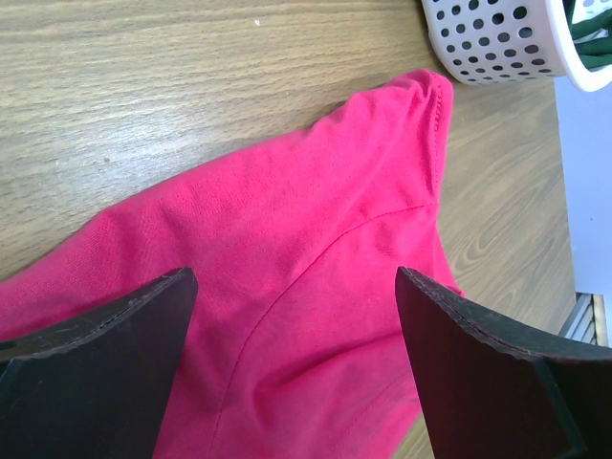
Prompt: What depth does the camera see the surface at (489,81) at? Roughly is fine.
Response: Roughly 27 centimeters

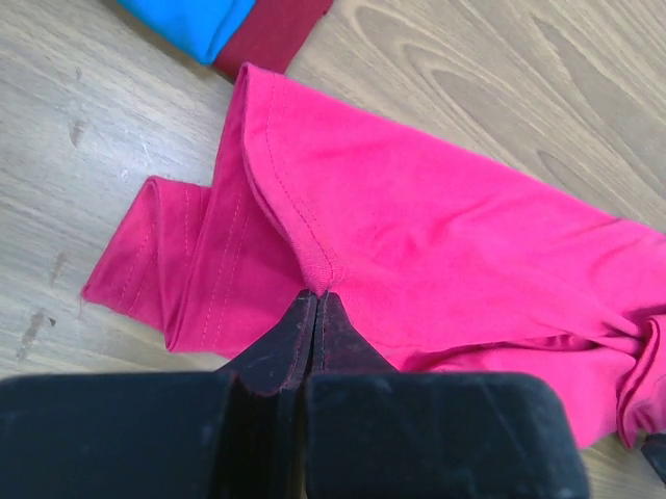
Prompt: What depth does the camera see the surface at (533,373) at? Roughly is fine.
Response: Roughly 26 centimeters

